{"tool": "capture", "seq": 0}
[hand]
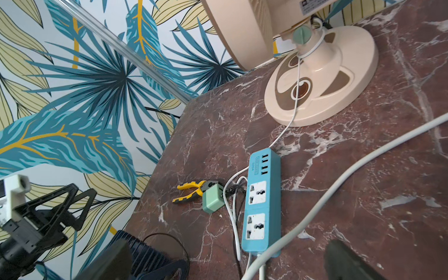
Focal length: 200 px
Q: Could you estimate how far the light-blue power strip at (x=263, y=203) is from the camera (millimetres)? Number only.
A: 314
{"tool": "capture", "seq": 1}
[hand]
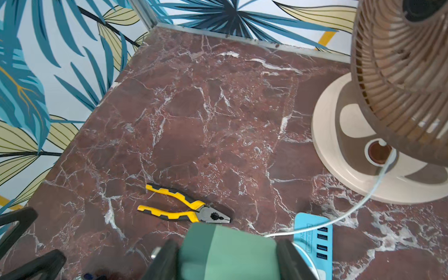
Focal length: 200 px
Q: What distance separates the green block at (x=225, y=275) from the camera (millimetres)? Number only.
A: 84
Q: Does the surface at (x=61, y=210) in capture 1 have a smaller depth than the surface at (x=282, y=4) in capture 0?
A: Nope.
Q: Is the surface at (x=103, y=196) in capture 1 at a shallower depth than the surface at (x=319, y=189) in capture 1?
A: Nope.
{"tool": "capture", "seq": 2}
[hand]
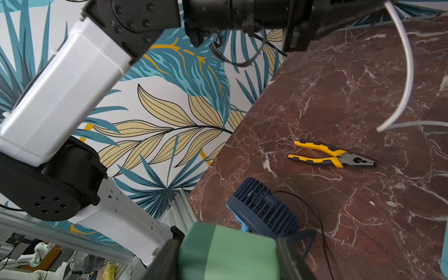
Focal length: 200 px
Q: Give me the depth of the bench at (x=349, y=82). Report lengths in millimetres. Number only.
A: 497
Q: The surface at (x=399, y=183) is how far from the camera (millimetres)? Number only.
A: 330
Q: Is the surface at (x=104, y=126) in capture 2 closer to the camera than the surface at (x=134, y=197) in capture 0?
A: Yep.
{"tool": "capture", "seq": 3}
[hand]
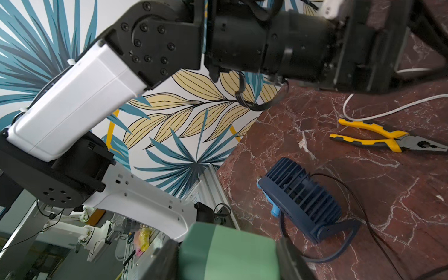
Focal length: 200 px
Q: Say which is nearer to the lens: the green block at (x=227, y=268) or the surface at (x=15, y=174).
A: green block at (x=227, y=268)
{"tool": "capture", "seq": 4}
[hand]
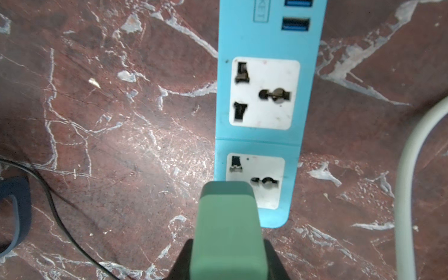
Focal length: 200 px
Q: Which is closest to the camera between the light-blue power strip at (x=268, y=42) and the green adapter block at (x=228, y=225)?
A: green adapter block
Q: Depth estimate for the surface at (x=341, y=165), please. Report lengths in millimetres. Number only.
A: 147
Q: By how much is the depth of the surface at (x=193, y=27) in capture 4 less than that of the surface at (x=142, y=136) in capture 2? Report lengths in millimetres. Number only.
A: 538
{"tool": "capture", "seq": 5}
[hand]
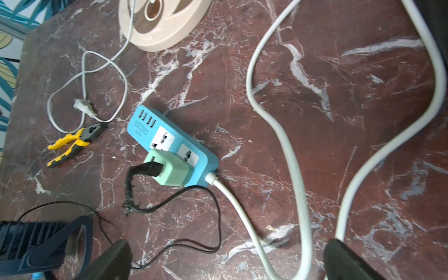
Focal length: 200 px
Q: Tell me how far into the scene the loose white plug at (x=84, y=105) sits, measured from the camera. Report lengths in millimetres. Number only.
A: 418
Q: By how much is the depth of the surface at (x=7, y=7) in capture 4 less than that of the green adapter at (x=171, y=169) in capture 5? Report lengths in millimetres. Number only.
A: 90
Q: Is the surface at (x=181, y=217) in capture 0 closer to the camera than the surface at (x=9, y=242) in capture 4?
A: Nope.
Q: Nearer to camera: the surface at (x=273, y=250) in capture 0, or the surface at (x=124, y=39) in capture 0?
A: surface at (x=273, y=250) in capture 0
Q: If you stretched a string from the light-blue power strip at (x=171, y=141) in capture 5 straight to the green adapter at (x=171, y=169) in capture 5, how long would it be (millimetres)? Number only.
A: 70
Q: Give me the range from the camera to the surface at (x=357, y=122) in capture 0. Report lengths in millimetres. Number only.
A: 301
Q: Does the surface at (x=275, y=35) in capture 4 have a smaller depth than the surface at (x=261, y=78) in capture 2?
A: Yep.
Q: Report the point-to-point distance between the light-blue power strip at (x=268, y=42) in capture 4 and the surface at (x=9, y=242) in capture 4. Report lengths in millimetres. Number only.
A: 304
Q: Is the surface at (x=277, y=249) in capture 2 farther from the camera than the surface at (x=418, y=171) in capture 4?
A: Nope.
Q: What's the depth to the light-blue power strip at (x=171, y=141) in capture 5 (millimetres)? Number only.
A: 287
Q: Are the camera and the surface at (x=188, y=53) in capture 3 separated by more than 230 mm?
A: Nope.
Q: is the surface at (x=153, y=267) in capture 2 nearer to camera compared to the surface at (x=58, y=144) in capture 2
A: Yep.
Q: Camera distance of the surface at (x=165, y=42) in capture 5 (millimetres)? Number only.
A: 345
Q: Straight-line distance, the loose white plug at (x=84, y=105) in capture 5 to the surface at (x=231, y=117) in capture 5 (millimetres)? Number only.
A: 328
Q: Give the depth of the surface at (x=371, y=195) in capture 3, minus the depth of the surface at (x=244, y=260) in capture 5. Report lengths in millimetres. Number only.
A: 89
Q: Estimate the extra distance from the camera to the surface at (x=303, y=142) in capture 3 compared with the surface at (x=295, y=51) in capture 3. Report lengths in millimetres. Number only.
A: 321
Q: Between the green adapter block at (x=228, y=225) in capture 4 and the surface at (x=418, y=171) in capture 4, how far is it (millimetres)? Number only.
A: 152
